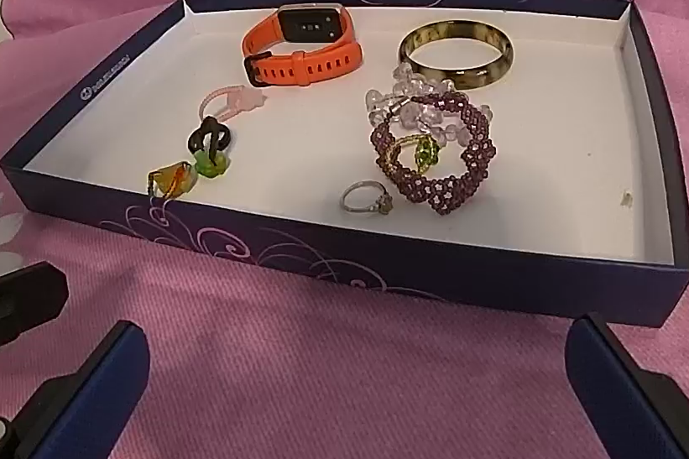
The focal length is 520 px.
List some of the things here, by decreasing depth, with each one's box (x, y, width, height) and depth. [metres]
- orange smart watch: [242, 4, 121, 83]; 0.295 m
- pink hair tie: [198, 85, 68, 38]; 0.267 m
- brown bangle: [399, 20, 115, 70]; 0.244 m
- purple beaded bracelet: [370, 91, 126, 125]; 0.194 m

